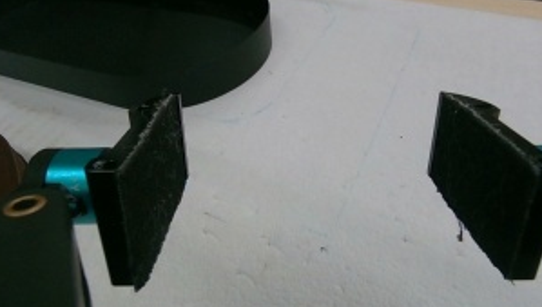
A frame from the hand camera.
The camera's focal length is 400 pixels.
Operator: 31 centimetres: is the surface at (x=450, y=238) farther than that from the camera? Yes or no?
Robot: No
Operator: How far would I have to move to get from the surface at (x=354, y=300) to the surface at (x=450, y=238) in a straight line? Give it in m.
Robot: It's about 0.056 metres.
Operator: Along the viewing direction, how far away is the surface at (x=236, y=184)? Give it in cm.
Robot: Depth: 22.0 centimetres.
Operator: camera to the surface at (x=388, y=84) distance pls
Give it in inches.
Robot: Roughly 10.5 inches.
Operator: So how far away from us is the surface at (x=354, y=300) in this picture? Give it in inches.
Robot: About 6.7 inches from the camera.
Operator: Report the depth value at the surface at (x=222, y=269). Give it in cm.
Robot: Roughly 18.6 centimetres.
